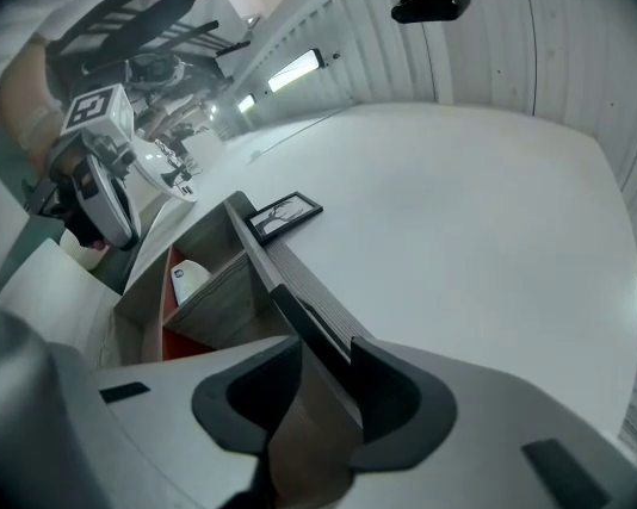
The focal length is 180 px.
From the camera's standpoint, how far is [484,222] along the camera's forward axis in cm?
29.3

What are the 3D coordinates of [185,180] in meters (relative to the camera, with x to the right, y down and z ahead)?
(-0.947, -0.517, 1.068)

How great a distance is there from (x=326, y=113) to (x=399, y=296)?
2.242m

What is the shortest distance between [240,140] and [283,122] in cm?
121.9

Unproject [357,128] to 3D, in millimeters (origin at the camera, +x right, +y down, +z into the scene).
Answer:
(239, -800, 982)

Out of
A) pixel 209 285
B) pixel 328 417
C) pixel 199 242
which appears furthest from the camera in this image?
pixel 199 242

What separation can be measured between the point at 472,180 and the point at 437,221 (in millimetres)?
209

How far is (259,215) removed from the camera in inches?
21.55

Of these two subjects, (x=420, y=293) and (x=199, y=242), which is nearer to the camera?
(x=420, y=293)

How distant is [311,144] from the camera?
1020 millimetres

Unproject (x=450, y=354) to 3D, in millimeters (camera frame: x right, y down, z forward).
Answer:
(181, 141, 197)

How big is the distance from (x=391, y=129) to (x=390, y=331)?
99.6 cm

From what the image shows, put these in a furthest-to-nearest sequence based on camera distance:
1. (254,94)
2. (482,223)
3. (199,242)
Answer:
(254,94)
(199,242)
(482,223)

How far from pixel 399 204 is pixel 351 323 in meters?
0.317

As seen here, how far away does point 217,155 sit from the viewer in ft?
2.792

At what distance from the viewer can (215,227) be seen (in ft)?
1.701

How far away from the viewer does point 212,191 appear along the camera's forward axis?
1.194 meters

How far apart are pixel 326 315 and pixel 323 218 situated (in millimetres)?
282

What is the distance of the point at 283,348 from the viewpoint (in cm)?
9.3

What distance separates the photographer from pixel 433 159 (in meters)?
0.499

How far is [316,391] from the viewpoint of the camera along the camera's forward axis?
0.776 feet

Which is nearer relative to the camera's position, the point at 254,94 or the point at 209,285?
the point at 209,285

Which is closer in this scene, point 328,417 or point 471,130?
point 328,417
